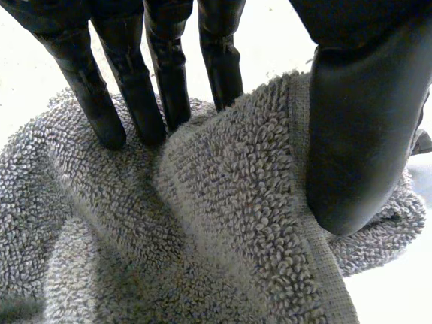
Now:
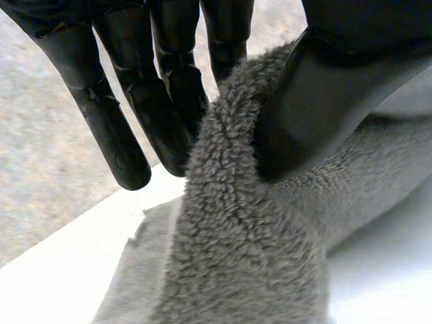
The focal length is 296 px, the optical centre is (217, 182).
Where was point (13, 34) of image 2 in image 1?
out of view
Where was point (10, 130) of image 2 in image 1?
out of view
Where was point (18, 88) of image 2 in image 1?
out of view
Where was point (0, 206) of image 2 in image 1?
out of view
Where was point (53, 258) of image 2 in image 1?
out of view
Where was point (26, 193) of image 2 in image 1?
out of view
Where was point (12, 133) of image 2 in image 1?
out of view
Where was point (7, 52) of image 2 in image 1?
out of view
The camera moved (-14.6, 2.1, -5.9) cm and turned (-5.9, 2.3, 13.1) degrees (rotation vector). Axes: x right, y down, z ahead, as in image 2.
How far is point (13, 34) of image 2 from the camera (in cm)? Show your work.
Match in image 1: out of view, so can't triangulate
Depth ≈ 51.4 cm
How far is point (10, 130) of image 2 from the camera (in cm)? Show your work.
Match in image 1: out of view, so can't triangulate
Depth ≈ 53.7 cm
